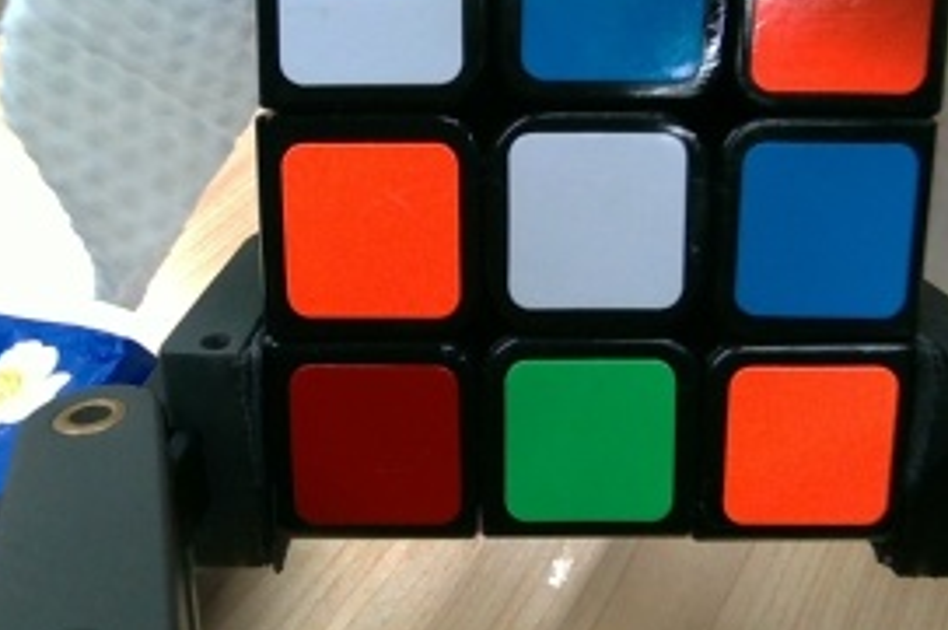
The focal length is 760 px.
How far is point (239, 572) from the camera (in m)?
0.17
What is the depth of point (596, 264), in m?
0.07
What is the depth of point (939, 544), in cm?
7.4
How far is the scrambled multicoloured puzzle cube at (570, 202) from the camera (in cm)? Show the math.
Actual span ~ 6.0 cm
Edge pixels: (260, 202), (925, 202)
Span in pixels = 925 - 260 = 665 px
Depth = focal length * actual span / span in pixels = 760 * 6.0 / 665 = 6.9 cm
